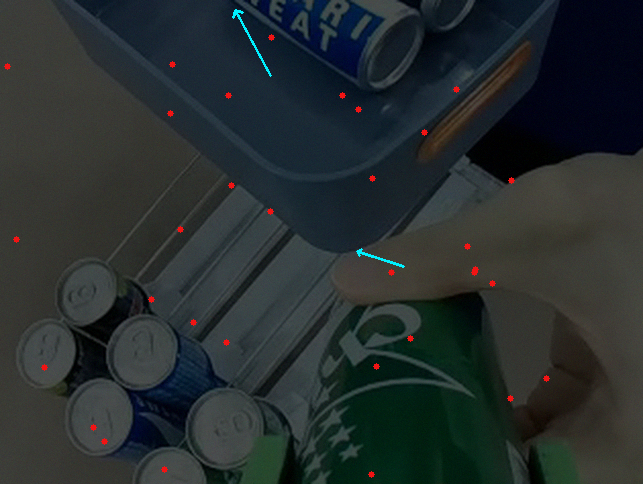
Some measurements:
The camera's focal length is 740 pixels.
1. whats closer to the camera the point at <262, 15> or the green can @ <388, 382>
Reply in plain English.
That would be the green can @ <388, 382>.
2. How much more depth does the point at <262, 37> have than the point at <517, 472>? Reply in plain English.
Something like 315 millimeters.
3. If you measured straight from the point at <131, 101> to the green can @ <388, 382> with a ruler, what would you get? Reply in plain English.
Just about 659 millimeters.
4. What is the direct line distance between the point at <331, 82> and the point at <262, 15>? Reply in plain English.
~56 millimeters
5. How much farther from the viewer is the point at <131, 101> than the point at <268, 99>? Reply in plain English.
321 millimeters, approximately.
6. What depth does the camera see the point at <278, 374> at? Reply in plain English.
Approximately 605 millimeters.
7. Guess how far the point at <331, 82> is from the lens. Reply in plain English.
418 millimeters, roughly.
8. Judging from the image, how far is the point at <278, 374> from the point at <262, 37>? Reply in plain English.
About 286 millimeters.
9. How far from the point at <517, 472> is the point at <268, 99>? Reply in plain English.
About 327 millimeters, straight-line.
